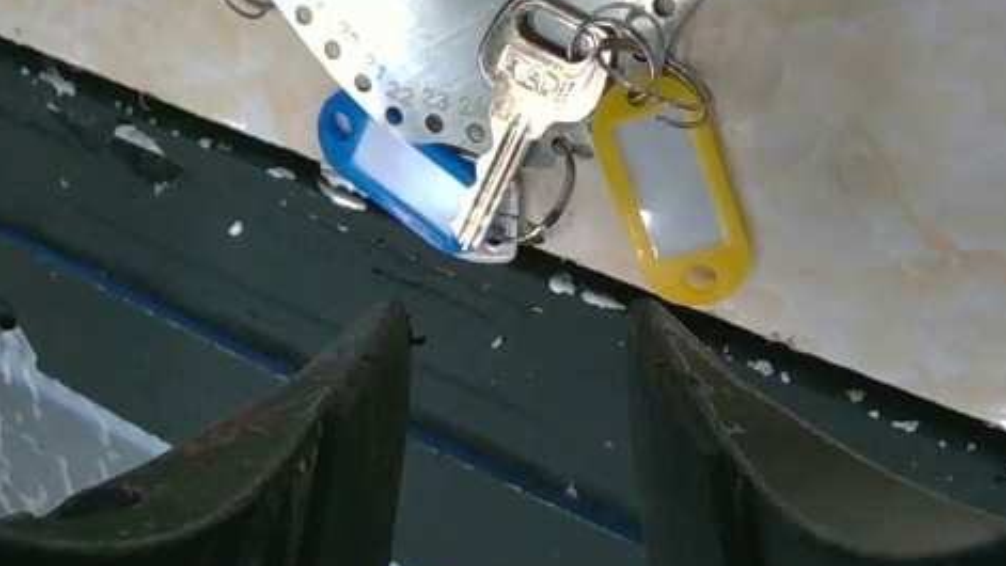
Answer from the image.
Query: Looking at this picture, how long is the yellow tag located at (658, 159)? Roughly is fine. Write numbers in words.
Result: four centimetres
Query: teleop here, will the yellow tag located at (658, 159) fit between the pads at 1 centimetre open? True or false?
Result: false
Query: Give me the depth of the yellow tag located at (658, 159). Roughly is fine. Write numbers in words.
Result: eighteen centimetres
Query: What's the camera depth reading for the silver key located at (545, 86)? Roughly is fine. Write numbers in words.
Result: eighteen centimetres
